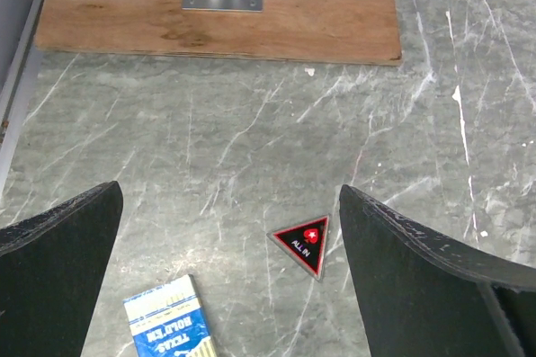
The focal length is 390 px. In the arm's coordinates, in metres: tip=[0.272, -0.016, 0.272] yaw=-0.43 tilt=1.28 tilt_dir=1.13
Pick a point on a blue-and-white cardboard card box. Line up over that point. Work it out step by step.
Blue-and-white cardboard card box: pixel (165, 311)
Spot straight below the gripper: (226, 264)
Offset right in the picture ≈ -0.056 m
Offset up in the picture ≈ -0.044 m
Picture right, in the arm's axes = (cos(yaw), sin(yaw)) = (cos(-0.43), sin(-0.43)) = (0.909, -0.417)
Picture up, in the arm's axes = (-sin(yaw), cos(yaw)) = (0.417, 0.909)
Move = offset right * picture right + offset up * picture up = -0.056 * (0.909, -0.417) + (-0.044) * (0.417, 0.909) = (-0.069, -0.017) m
New position = tip + move = (0.272, -0.016) + (-0.069, -0.017) = (0.203, -0.033) m
Distance to move = sqrt((-0.069)^2 + (-0.017)^2) = 0.071 m
Lined up already (within 0.02 m)? 0.071 >= 0.02, so no
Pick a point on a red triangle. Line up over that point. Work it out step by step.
Red triangle: pixel (299, 239)
Spot straight below the gripper: (226, 264)
Offset right in the picture ≈ 0.073 m
Offset up in the picture ≈ 0.025 m
Picture right, in the arm's axes = (cos(yaw), sin(yaw)) = (cos(-0.43), sin(-0.43)) = (0.909, -0.417)
Picture up, in the arm's axes = (-sin(yaw), cos(yaw)) = (0.417, 0.909)
Move = offset right * picture right + offset up * picture up = 0.073 * (0.909, -0.417) + 0.025 * (0.417, 0.909) = (0.077, -0.008) m
New position = tip + move = (0.272, -0.016) + (0.077, -0.008) = (0.349, -0.024) m
Distance to move = sqrt(0.077^2 + (-0.008)^2) = 0.077 m
Lined up already (within 0.02 m)? 0.077 >= 0.02, so no
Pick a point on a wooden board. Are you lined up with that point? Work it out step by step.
Wooden board: pixel (111, 10)
Spot straight below the gripper: (226, 264)
Offset right in the picture ≈ -0.149 m
Offset up in the picture ≈ 0.296 m
Picture right, in the arm's axes = (cos(yaw), sin(yaw)) = (cos(-0.43), sin(-0.43)) = (0.909, -0.417)
Picture up, in the arm's axes = (-sin(yaw), cos(yaw)) = (0.417, 0.909)
Move = offset right * picture right + offset up * picture up = -0.149 * (0.909, -0.417) + 0.296 * (0.417, 0.909) = (-0.012, 0.331) m
New position = tip + move = (0.272, -0.016) + (-0.012, 0.331) = (0.260, 0.315) m
Distance to move = sqrt((-0.012)^2 + 0.331^2) = 0.331 m
Lined up (within 0.02 m)? 0.331 >= 0.02, so no
